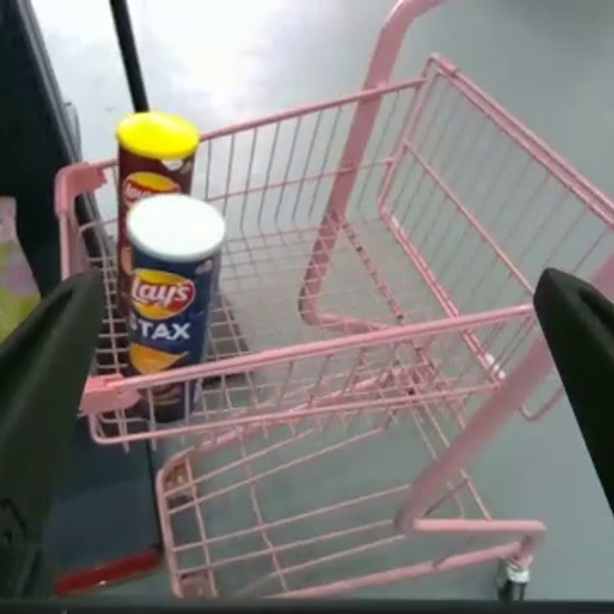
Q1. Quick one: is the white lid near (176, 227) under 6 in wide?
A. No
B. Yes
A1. B

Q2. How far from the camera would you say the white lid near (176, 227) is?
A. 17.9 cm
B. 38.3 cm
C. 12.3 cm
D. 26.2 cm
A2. B

